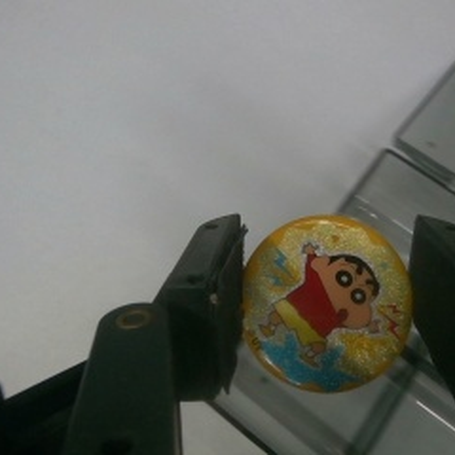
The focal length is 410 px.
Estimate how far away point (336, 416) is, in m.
0.18
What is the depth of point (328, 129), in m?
0.23
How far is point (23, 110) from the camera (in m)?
0.23
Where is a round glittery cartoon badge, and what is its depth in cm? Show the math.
Location: (327, 304)
Edges: (327, 217), (327, 391)
Span in pixels = 391 - 217 = 174 px
True span ~ 3.6 cm
Depth = focal length * true span / span in pixels = 410 * 3.6 / 174 = 8.5 cm
